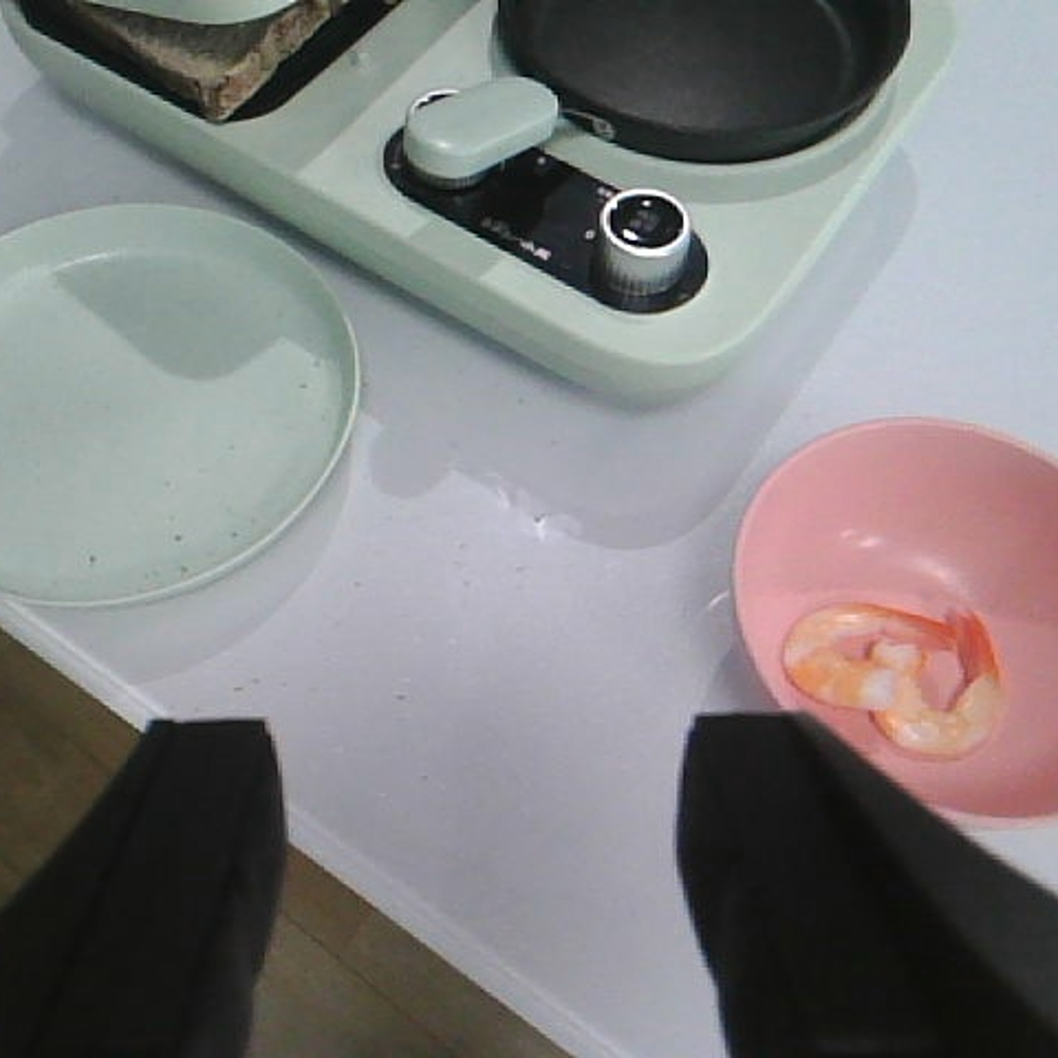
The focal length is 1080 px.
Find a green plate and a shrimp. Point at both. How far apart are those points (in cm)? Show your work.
Green plate: pixel (106, 408), depth ≈ 42.8 cm
Shrimp: pixel (856, 655), depth ≈ 37.0 cm
Gap in the image plane ≈ 28.7 cm
Depth gap = 42.8 - 37.0 = 5.8 cm
Distance = √(gap in the image plane² + depth gap²) = √(28.7² + 5.8²) = 29.3 cm
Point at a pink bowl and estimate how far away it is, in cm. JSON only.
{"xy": [926, 516], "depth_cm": 38.2}
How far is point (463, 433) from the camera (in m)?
0.43
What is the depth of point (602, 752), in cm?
36.9
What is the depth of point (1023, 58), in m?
0.54
